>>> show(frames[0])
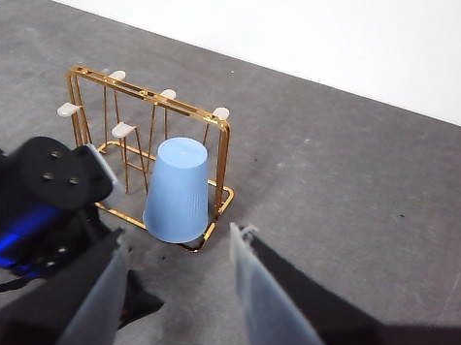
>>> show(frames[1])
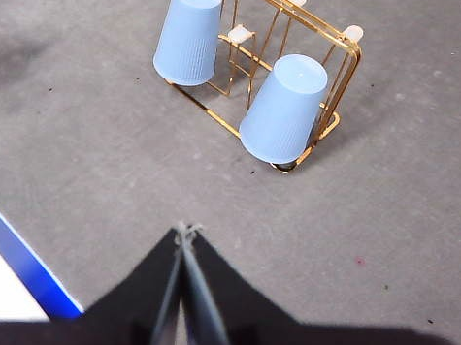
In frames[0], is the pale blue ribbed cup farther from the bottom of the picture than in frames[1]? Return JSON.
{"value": "no"}

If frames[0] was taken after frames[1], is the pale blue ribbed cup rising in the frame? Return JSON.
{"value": "no"}

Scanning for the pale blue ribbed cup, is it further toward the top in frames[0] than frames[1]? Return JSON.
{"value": "no"}

